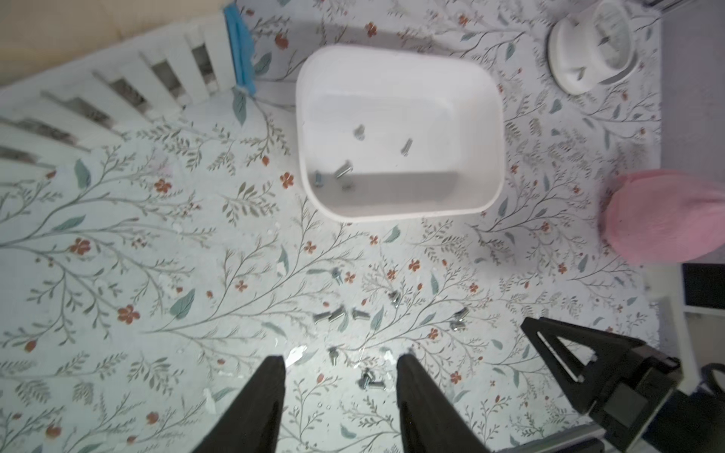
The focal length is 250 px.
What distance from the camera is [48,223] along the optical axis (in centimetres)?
23.5

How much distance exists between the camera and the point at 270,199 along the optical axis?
0.947 ft

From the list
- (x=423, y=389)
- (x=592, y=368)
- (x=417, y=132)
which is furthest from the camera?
(x=417, y=132)

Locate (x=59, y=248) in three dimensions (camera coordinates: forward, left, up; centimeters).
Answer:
(23.7, 26.7, -2.0)

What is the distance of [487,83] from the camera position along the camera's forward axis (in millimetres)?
303

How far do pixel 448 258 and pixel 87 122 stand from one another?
1.306 feet

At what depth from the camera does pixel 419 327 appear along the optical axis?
0.342 m

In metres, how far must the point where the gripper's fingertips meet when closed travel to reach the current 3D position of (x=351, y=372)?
0.251

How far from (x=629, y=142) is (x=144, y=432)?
2.633 feet

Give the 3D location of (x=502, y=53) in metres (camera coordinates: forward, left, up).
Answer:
(0.370, -0.229, 0.235)

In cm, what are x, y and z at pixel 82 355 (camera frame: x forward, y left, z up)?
(24.4, 25.2, -11.8)

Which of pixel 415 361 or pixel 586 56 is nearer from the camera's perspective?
pixel 415 361

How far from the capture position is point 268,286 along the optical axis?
0.949 feet

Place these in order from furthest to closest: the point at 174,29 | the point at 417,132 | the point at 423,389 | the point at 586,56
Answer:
the point at 586,56, the point at 417,132, the point at 174,29, the point at 423,389

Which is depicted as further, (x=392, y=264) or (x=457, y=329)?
(x=457, y=329)

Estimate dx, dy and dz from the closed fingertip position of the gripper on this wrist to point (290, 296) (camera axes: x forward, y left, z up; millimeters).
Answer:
(200, 64, -27)

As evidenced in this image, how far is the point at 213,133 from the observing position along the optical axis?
27.1 cm

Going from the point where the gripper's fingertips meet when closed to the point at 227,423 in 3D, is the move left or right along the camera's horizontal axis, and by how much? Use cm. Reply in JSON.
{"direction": "left", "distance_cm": 2.6}

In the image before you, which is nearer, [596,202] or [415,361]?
[415,361]

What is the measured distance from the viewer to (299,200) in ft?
0.973

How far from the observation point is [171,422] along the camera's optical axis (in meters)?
0.264

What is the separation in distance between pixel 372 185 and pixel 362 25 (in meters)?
0.183

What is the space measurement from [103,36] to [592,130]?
624 millimetres

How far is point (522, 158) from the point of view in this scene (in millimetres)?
384

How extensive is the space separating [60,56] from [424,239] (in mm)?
360

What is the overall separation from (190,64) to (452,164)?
0.309m

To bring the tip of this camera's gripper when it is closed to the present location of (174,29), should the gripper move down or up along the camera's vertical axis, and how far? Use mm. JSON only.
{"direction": "up", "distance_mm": 173}
